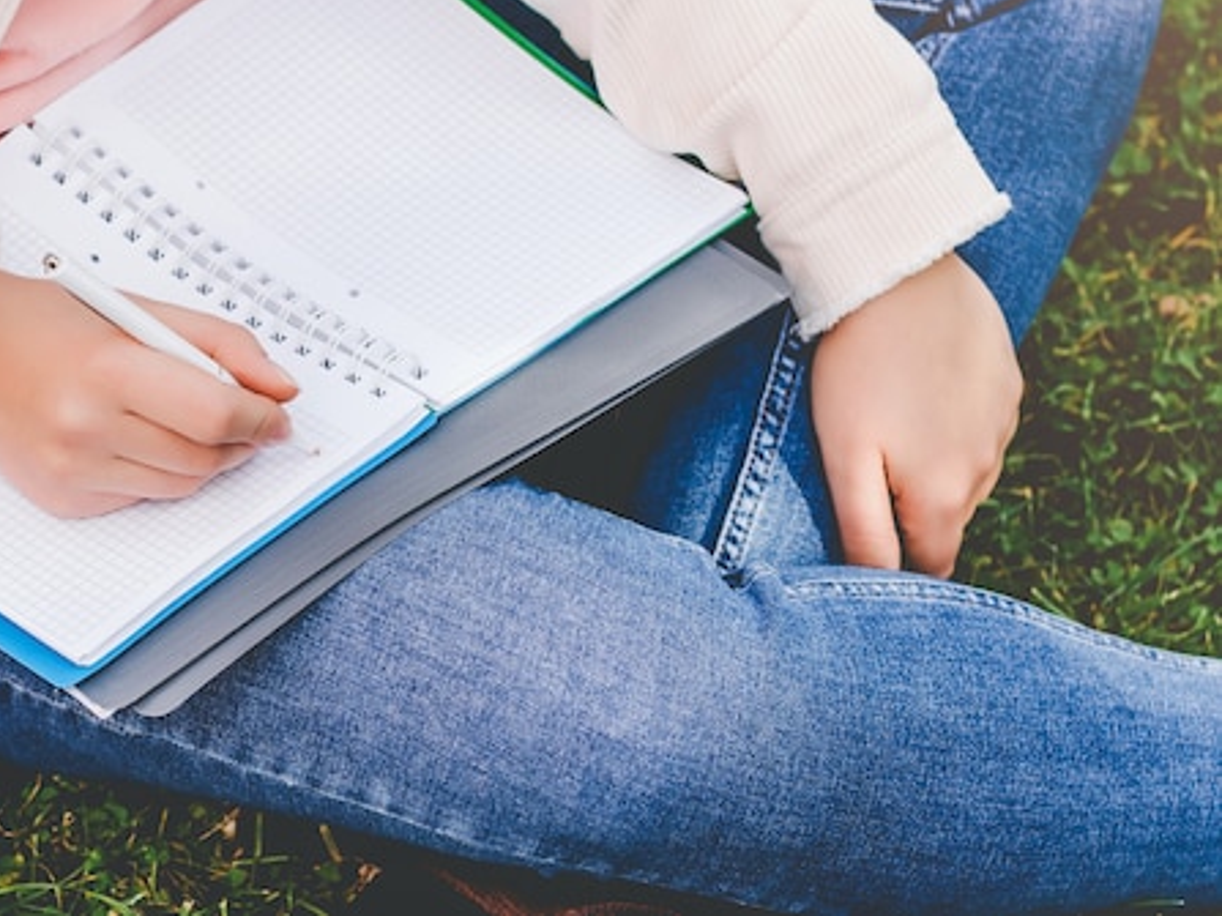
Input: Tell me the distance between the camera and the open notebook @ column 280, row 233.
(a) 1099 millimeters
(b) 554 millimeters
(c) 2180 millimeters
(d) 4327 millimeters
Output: (a) 1099 millimeters
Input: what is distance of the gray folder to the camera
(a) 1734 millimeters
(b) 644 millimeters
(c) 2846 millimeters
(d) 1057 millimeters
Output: (d) 1057 millimeters
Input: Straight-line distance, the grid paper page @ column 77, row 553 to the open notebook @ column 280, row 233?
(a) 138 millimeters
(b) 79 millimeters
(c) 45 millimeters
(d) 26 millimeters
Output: (a) 138 millimeters
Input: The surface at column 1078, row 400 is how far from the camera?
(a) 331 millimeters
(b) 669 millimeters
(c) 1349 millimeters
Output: (c) 1349 millimeters
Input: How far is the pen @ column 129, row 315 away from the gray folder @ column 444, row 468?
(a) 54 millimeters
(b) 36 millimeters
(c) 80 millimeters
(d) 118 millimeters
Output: (d) 118 millimeters
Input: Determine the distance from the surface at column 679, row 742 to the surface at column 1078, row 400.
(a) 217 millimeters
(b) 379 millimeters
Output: (b) 379 millimeters
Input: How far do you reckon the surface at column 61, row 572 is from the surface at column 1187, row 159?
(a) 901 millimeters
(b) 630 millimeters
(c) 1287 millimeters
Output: (b) 630 millimeters
